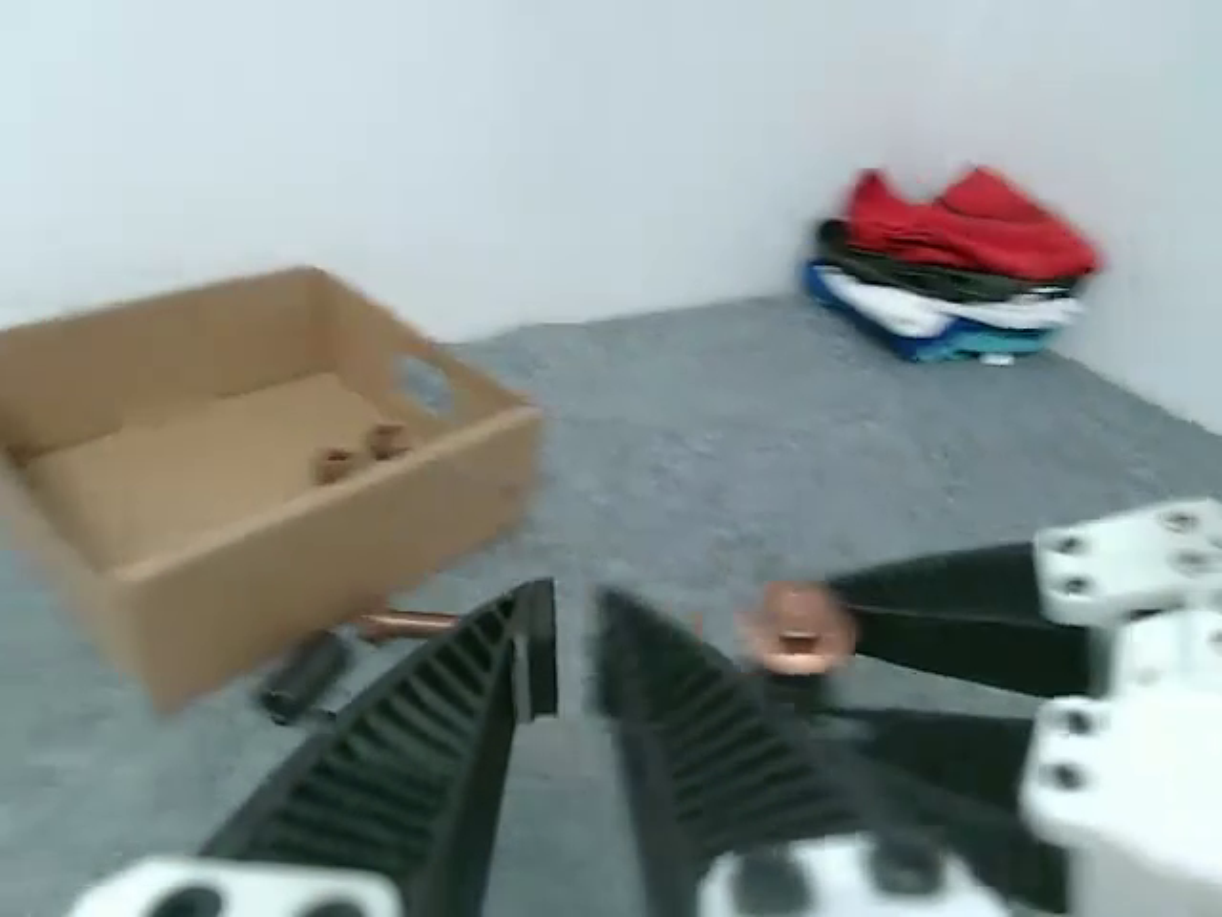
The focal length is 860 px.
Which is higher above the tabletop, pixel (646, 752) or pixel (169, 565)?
pixel (646, 752)

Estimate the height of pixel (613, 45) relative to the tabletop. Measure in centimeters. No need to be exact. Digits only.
18

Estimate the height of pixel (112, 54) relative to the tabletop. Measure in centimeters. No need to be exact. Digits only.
17

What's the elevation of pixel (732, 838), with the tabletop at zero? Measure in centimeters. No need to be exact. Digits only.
20

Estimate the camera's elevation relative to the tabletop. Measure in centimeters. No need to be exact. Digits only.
27

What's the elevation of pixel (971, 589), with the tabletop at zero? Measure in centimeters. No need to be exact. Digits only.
16

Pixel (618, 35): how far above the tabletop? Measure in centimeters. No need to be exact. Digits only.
19

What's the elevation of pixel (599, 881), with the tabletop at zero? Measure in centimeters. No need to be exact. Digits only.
0

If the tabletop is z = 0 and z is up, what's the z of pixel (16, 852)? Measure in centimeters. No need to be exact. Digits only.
0

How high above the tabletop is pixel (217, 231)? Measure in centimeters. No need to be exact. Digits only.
8

